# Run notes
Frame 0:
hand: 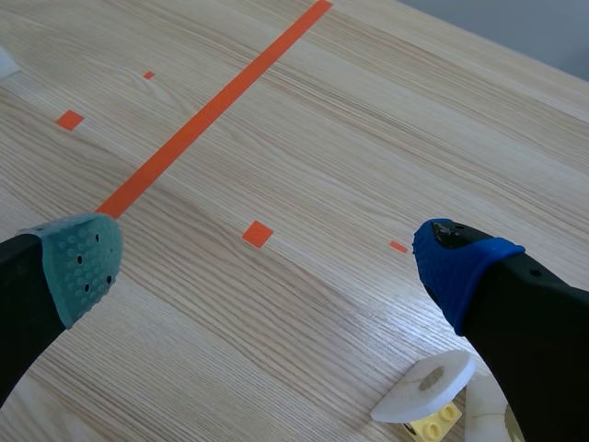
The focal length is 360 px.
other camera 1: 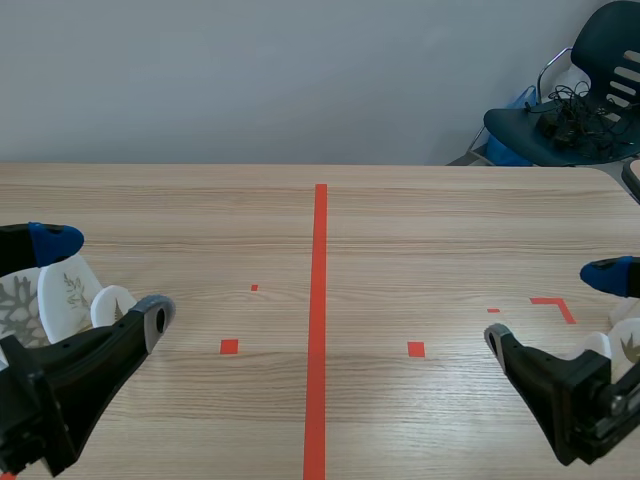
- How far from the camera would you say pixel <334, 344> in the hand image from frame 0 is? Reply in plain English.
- Close to 26.9 centimetres.
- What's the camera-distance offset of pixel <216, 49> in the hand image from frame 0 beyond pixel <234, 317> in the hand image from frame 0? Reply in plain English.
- Close to 13.3 centimetres.
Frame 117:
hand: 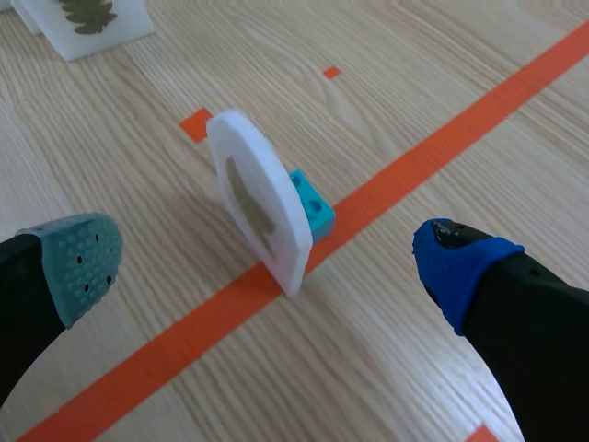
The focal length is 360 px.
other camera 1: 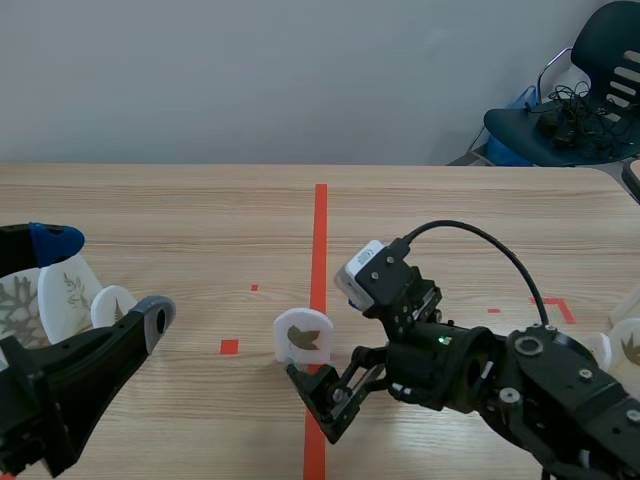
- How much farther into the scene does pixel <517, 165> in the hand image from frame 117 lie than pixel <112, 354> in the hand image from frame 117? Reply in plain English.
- Something like 3.9 centimetres.
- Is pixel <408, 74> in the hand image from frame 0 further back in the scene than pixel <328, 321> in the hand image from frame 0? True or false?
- True
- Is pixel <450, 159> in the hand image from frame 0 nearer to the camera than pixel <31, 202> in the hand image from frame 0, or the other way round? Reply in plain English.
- The closer one is pixel <31, 202> in the hand image from frame 0.
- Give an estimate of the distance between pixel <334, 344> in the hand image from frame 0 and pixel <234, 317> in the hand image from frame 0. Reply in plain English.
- Around 7.8 centimetres.
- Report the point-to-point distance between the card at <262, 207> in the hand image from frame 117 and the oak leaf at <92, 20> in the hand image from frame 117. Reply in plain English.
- approx 19.9 centimetres
